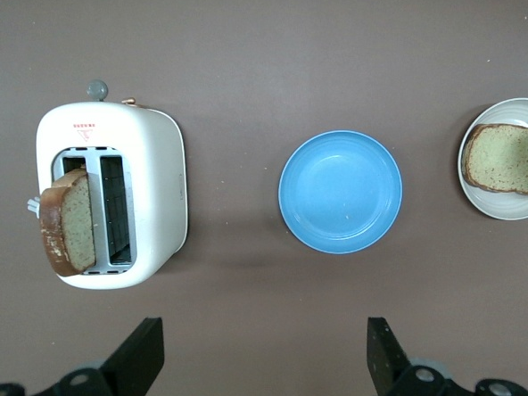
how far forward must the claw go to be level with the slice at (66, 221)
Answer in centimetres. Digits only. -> 18.6
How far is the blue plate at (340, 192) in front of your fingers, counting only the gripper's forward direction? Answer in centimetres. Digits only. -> 40.8
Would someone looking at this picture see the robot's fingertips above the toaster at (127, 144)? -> no
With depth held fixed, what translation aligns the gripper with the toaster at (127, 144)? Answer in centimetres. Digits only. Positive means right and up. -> [-17.2, 9.7]
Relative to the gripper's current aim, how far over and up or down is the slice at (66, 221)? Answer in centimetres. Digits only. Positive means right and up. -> [-21.6, 1.8]
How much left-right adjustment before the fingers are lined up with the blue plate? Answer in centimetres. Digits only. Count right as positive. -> 9.4
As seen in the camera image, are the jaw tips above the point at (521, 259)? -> no
